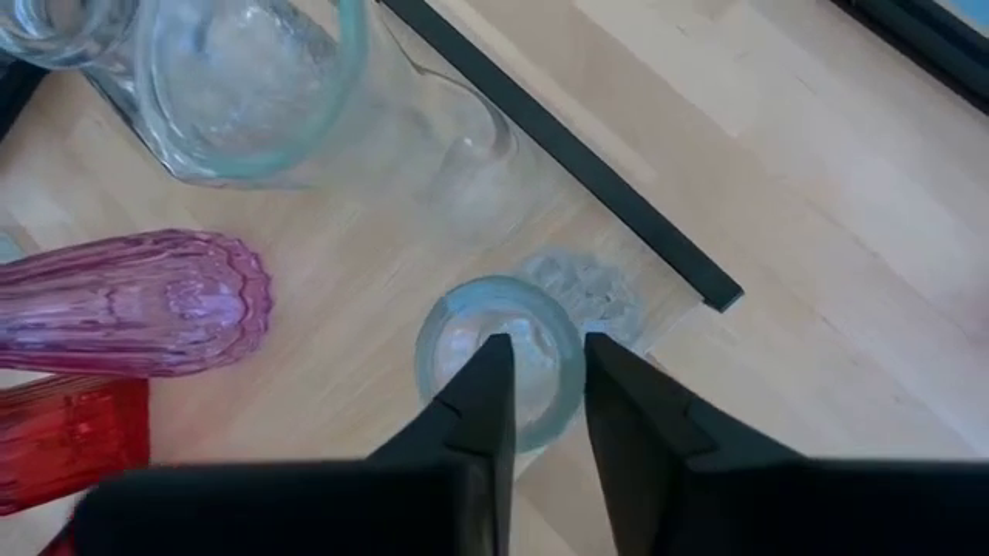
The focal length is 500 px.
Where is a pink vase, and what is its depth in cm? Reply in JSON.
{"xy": [146, 303], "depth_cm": 20.1}
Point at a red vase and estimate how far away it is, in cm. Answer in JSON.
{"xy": [73, 417], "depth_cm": 23.6}
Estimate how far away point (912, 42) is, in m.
0.309
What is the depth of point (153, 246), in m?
0.209
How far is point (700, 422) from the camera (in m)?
0.066
